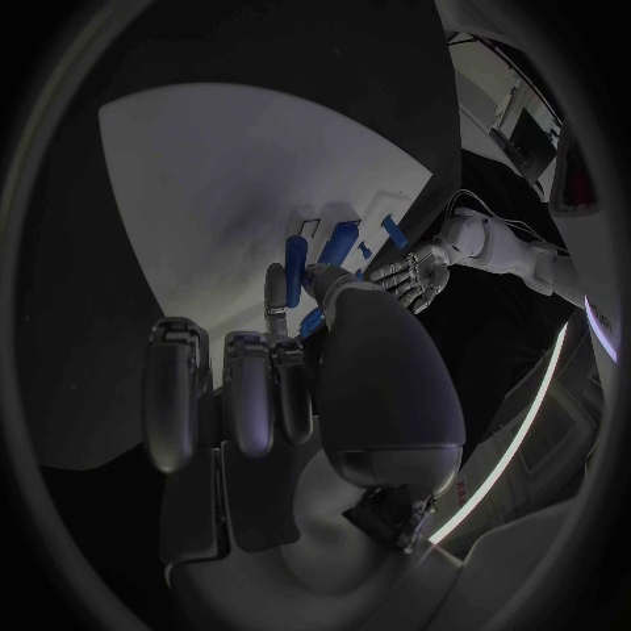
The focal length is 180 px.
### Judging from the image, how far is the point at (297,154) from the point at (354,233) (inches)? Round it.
3 inches.

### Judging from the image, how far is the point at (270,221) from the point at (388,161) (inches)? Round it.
5 inches.

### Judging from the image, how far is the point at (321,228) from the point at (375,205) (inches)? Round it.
4 inches.

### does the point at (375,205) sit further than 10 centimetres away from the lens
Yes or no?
Yes.

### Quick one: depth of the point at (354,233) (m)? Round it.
0.16 metres.

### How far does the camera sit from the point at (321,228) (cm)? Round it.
16 centimetres.

